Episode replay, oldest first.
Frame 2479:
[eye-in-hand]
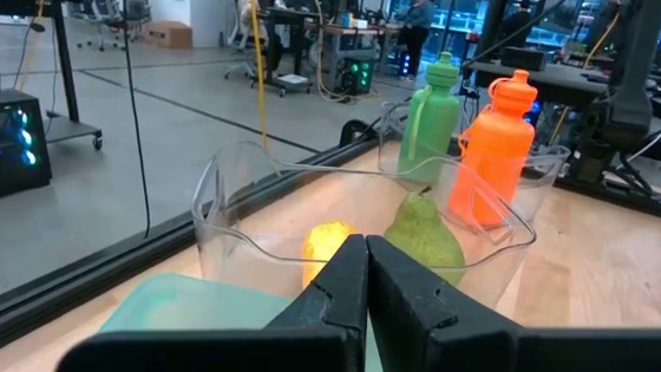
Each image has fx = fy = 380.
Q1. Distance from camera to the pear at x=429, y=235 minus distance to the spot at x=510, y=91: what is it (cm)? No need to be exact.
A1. -13 cm

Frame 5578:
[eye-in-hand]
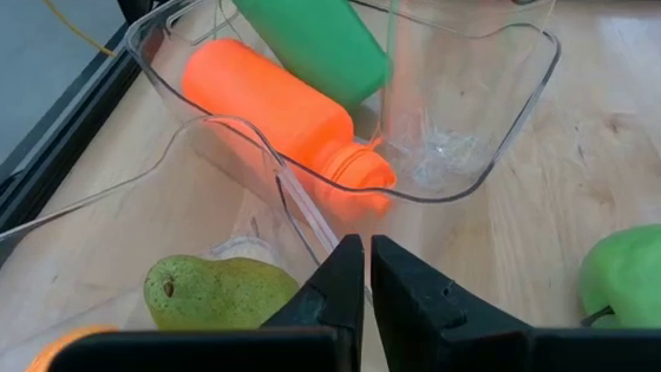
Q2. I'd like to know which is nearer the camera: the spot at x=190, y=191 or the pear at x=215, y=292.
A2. the pear at x=215, y=292

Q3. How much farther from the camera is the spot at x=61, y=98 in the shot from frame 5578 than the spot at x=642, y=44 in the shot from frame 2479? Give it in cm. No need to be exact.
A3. 116 cm

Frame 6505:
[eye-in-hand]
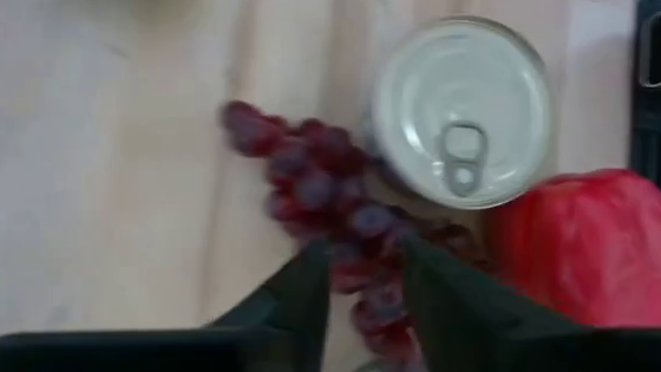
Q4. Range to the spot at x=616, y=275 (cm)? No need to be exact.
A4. 15 cm

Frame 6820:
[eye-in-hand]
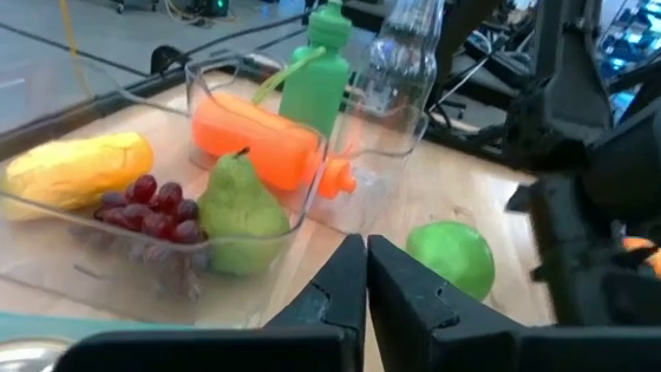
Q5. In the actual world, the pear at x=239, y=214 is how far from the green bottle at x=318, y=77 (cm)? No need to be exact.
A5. 20 cm

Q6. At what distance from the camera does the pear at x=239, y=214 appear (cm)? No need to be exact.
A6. 29 cm

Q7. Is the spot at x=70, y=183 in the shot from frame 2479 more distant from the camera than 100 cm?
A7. yes

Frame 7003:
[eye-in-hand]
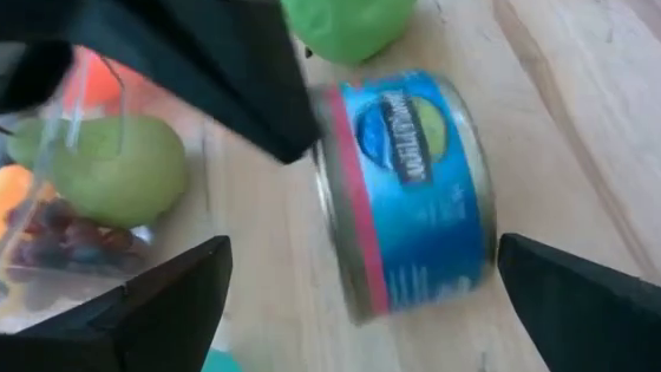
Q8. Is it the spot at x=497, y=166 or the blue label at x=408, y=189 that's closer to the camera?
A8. the blue label at x=408, y=189

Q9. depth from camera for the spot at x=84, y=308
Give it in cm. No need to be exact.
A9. 7 cm

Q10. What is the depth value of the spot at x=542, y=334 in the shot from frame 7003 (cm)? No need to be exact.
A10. 9 cm

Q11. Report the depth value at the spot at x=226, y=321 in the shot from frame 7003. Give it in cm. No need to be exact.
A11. 22 cm

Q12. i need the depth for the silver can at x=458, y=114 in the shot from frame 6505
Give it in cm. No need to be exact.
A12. 17 cm

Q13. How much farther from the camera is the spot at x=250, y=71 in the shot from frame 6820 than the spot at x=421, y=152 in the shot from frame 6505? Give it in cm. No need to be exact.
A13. 55 cm

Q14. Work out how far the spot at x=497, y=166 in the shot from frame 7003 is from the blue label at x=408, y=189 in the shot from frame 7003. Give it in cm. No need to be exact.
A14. 9 cm

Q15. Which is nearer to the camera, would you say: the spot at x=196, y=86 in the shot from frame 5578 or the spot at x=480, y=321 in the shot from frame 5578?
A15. the spot at x=480, y=321 in the shot from frame 5578

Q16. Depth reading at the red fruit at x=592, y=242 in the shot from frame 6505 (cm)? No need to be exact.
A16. 16 cm

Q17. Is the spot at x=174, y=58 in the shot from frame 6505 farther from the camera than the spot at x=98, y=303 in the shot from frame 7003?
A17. yes

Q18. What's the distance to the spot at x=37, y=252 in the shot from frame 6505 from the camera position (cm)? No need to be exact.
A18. 19 cm

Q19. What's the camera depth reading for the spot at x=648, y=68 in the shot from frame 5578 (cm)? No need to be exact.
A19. 37 cm

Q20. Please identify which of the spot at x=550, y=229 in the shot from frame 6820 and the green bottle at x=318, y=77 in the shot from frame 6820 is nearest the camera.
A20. the spot at x=550, y=229 in the shot from frame 6820

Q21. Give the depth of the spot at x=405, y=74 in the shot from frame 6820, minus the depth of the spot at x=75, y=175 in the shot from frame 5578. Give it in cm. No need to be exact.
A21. 5 cm

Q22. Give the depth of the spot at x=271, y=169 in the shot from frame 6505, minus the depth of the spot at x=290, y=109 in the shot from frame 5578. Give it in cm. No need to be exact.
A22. -9 cm

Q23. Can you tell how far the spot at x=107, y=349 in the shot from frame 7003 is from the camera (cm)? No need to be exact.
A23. 6 cm

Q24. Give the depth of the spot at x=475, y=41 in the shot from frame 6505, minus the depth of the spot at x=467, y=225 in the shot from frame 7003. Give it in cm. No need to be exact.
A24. 7 cm

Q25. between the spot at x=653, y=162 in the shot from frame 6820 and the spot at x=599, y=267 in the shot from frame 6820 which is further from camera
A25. the spot at x=599, y=267 in the shot from frame 6820

